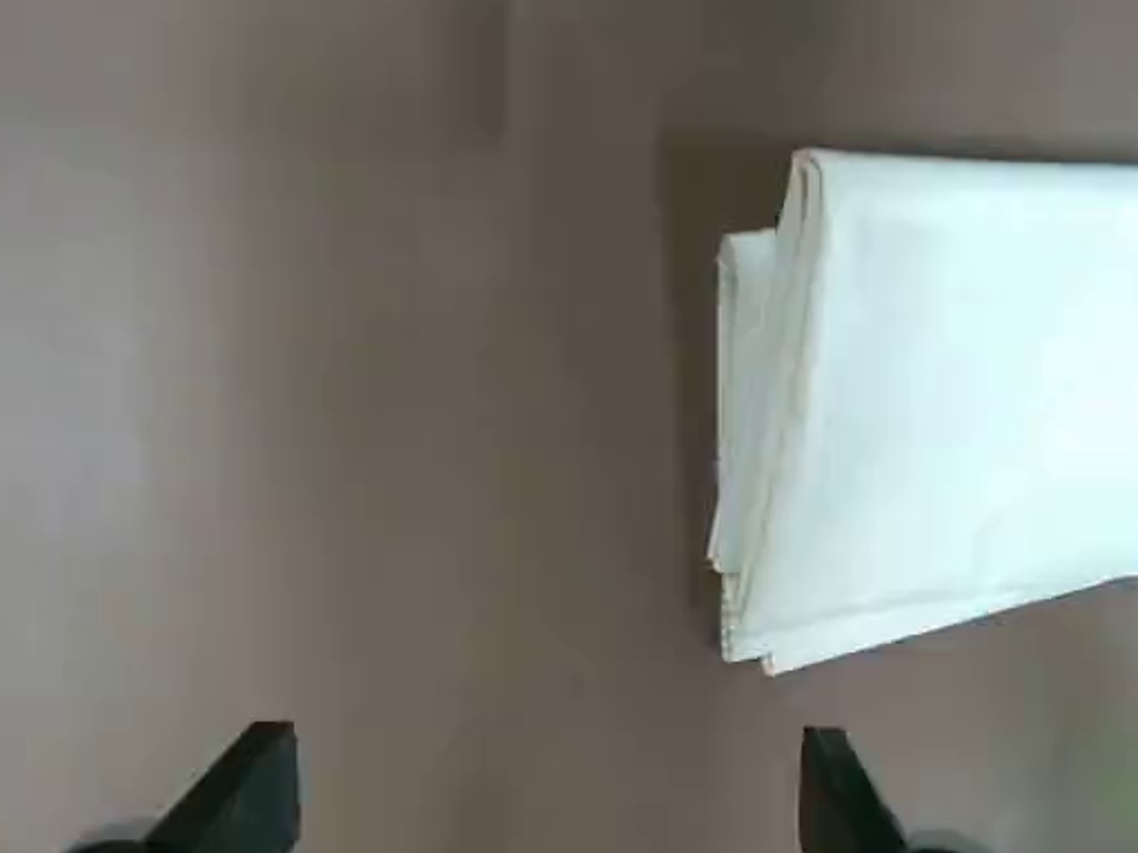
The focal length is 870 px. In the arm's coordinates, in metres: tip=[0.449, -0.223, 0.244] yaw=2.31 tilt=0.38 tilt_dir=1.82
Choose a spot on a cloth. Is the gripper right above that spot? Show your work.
Cloth: at (989, 364)
Where the gripper would land: (403, 421)
Offset right in the picture ~ 0.299 m
Offset up in the picture ~ 0.007 m
Picture right, in the arm's axes = (cos(yaw), sin(yaw)) = (cos(2.31), sin(2.31)) = (-0.674, 0.739)
Picture up, in the arm's axes = (-sin(yaw), cos(yaw)) = (-0.739, -0.674)
Move = offset right * picture right + offset up * picture up = 0.299 * (-0.674, 0.739) + 0.007 * (-0.739, -0.674) = (-0.207, 0.216) m
Target = tip + move = (0.449, -0.223) + (-0.207, 0.216) = (0.242, -0.007) m
Length of the move = sqrt((-0.207)**2 + 0.216**2) = 0.299 m
Lined up (within 0.02 m)? 0.299 >= 0.02, so no
